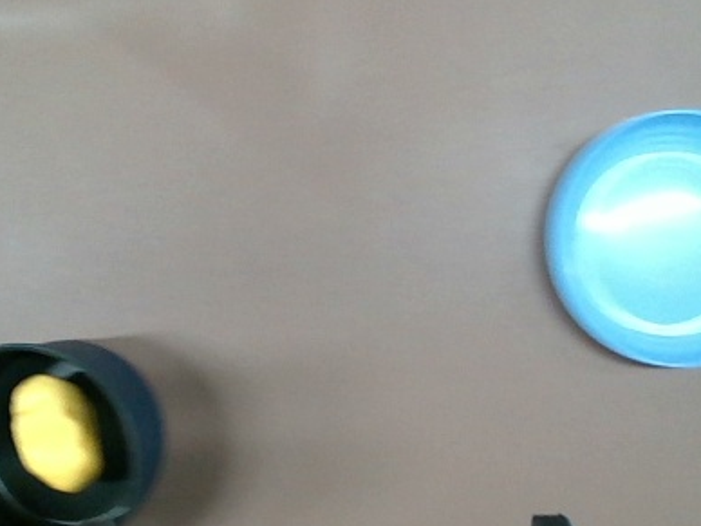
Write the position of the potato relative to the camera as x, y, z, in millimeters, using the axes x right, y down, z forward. (-241, 123, 527)
